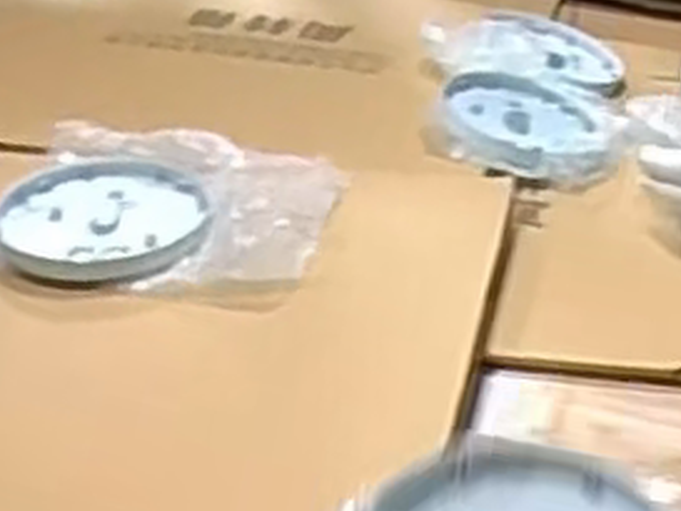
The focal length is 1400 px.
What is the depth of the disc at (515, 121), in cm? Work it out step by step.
Edges: (436, 105), (616, 149)
Physical size ≈ 14.9 cm
Size in the image = sqrt((616 - 436)^2 + (149 - 105)^2) = 185 px
Depth = focal length * physical size / size in the image = 1400 * 14.9 / 185 = 112.8 cm
